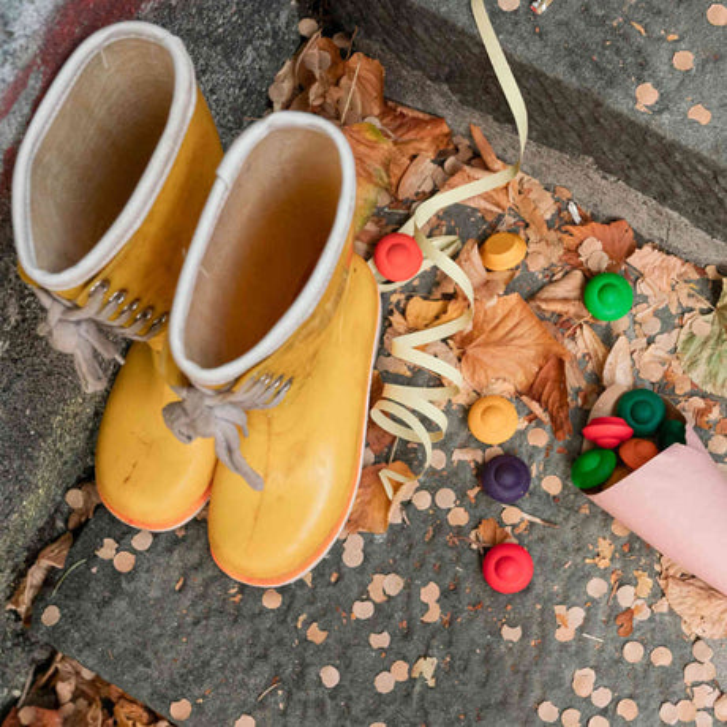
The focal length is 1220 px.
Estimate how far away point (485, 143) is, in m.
0.708
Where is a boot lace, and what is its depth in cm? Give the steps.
Location: (95, 329)
Endpoints: (38, 331), (165, 321)
Span in pixels = √((165 - 38)² + (331 - 321)²) = 127 px
Actual span ≈ 5.5 cm
Distance from the camera = focal length · actual span / span in pixels = 1220 · 5.5 / 127 = 52.8 cm
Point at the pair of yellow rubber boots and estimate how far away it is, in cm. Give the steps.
Location: (203, 302)
Endpoints: (108, 27), (302, 572)
Span in pixels = √((302 - 108)² + (572 - 27)²) = 578 px
Actual span ≈ 25.8 cm
Distance from the camera = focal length · actual span / span in pixels = 1220 · 25.8 / 578 = 54.5 cm
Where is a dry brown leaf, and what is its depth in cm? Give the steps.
Location: (506, 345)
Endpoints: (462, 357), (549, 334)
Span in pixels = √((549 - 462)² + (357 - 334)²) = 90 px
Actual span ≈ 5.1 cm
Distance from the camera = focal length · actual span / span in pixels = 1220 · 5.1 / 90 = 69.1 cm
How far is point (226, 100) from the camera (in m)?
0.679
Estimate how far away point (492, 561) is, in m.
0.648
